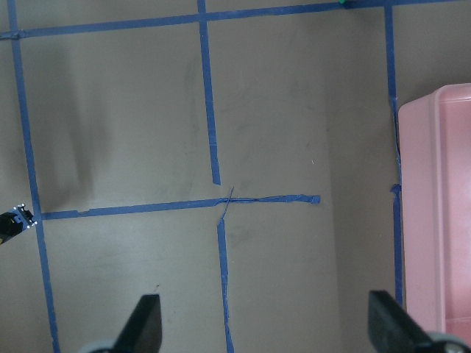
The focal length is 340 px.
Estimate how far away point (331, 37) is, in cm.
43.5
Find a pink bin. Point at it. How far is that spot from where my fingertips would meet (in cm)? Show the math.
Where the fingertips would meet: pixel (262, 302), depth ~ 16.0 cm
Pink bin: pixel (436, 120), depth ~ 34.9 cm
Ahead = object depth - fingertip depth = 34.9 - 16.0 = 18.9 cm
Right of the fingertips ~ 19.1 cm
Down from the fingertips ~ -11.5 cm
Distance = sqrt(ahead**2 + right**2 + down**2) = sqrt(18.9**2 + 19.1**2 + (-11.5)**2) = 29.2 cm
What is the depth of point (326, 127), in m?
0.446
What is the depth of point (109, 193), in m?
0.456
